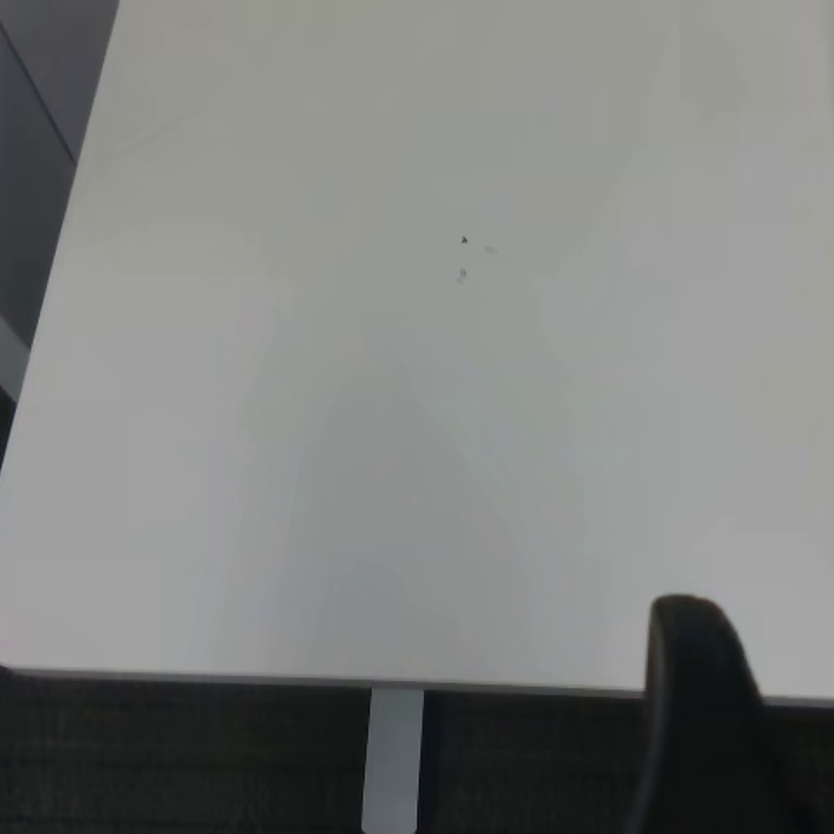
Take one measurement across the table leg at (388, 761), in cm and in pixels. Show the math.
Physical size ≈ 6.3 cm
Edges: (368, 760), (420, 763)
Size in the image = √((420 - 368)² + (763 - 760)²) = 52 px
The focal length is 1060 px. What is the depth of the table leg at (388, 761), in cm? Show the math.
Depth = focal length · physical size / size in the image = 1060 · 6.3 / 52 = 128.4 cm
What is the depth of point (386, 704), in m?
1.321
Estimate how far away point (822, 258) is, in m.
0.556
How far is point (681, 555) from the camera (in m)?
0.491
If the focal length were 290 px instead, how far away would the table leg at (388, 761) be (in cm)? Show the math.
Depth = focal length · physical size / size in the image = 290 · 6.3 / 52 = 35.1 cm
